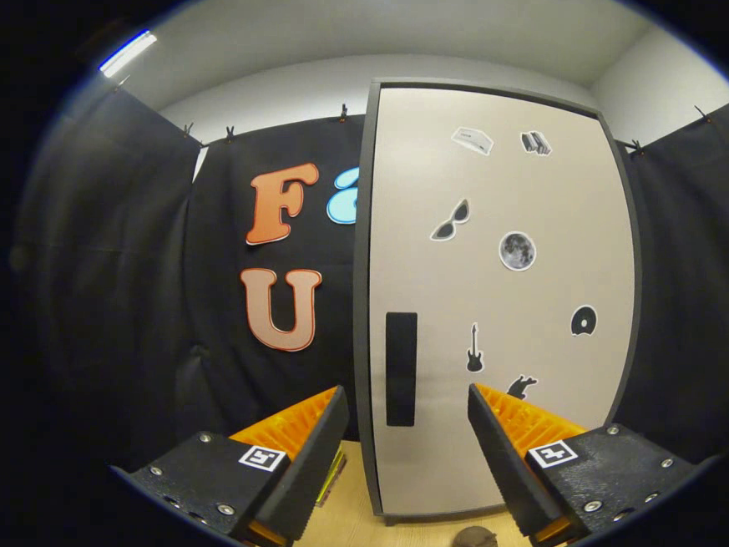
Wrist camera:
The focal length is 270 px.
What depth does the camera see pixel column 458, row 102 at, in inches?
Relative to the camera, pixel column 458, row 102 sits at a depth of 11in.

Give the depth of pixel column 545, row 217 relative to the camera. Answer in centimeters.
Pixel column 545, row 217 sits 25cm from the camera.

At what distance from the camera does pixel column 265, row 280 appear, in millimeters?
Pixel column 265, row 280 sits 844mm from the camera.

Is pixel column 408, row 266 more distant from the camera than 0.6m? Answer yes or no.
no

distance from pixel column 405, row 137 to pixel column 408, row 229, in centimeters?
From pixel column 405, row 137 to pixel column 408, row 229 it is 13cm.

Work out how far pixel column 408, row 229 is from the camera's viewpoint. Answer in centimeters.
Measured from the camera, pixel column 408, row 229 is 28cm away.

